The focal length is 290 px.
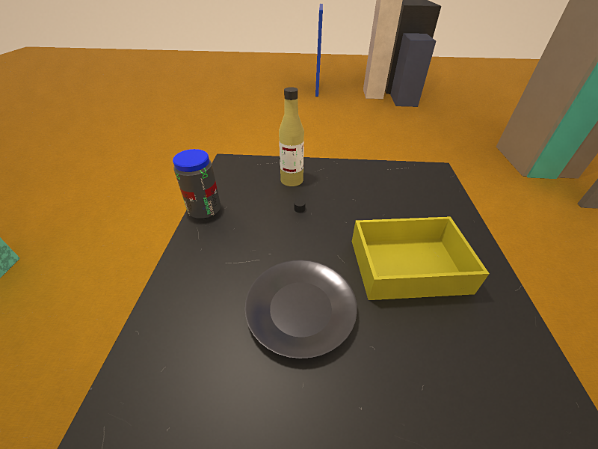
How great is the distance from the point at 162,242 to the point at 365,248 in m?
1.248

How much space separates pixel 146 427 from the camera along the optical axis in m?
0.374

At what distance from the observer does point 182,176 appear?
1.938 feet

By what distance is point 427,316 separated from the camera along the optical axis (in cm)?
49.3

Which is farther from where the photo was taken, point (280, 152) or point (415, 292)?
point (280, 152)

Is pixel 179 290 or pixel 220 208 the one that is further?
pixel 220 208

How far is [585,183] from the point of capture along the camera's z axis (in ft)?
6.201

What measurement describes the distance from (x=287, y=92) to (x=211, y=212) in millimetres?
310

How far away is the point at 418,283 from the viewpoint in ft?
1.608

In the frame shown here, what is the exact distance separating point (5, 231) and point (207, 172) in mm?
1626

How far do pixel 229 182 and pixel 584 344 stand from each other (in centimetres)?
141.1

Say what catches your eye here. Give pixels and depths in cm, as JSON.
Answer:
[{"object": "jar", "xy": [196, 182], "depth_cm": 60.0}, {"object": "plate", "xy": [300, 308], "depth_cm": 49.7}, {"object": "bottle", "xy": [291, 141], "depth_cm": 68.1}, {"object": "bin", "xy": [415, 257], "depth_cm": 58.5}]

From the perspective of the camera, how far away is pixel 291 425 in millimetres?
377

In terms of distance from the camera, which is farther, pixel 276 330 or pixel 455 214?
pixel 455 214

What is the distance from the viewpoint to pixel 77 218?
160.2cm

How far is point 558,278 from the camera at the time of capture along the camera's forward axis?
133.1 cm

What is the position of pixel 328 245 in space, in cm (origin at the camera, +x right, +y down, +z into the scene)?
(6.1, 4.3, 61.2)

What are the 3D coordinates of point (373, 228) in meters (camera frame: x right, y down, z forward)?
(0.149, 0.008, 0.591)
